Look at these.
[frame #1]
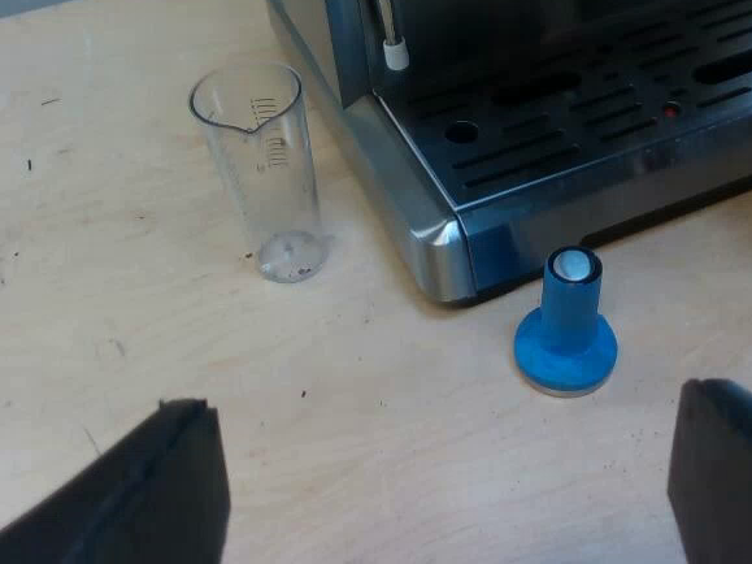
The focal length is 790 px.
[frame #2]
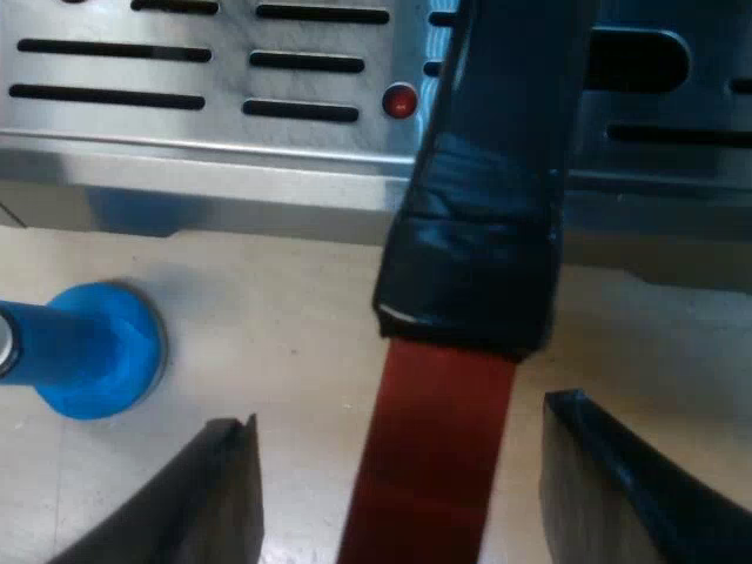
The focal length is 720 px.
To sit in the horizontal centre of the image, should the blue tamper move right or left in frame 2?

right

